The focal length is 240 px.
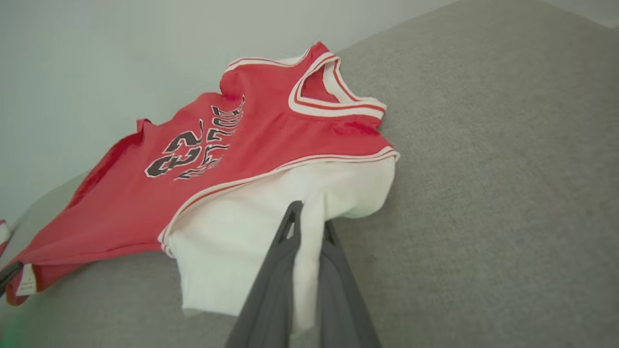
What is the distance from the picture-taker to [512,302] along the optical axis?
0.378 feet

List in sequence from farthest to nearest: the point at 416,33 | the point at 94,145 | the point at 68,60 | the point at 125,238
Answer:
the point at 94,145, the point at 68,60, the point at 416,33, the point at 125,238

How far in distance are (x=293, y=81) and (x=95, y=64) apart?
1.606 feet

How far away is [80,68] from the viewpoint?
0.48m

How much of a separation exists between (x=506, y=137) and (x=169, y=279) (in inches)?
11.01

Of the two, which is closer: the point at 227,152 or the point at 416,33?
the point at 227,152

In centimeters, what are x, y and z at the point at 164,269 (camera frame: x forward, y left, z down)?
(19.9, 12.2, 8.0)

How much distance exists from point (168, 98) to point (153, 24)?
0.537 feet

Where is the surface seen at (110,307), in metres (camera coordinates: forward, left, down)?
(0.201, 0.174, 0.117)

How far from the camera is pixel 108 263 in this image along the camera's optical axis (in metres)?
0.23

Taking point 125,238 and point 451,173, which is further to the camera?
point 125,238

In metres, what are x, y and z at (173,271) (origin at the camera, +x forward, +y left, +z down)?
(0.194, 0.111, 0.080)

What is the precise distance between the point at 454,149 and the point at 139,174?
1.115 ft

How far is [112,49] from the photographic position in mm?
464

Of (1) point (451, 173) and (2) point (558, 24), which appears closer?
(1) point (451, 173)

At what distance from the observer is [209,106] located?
34.1 centimetres

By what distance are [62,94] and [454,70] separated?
0.78 metres

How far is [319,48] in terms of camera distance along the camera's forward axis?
1.005 ft

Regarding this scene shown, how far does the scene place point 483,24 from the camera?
0.26 m

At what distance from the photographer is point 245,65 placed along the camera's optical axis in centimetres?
33.9

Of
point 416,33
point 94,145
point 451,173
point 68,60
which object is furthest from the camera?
point 94,145

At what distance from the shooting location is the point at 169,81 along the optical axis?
52.8cm

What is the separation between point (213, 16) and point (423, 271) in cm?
53.3
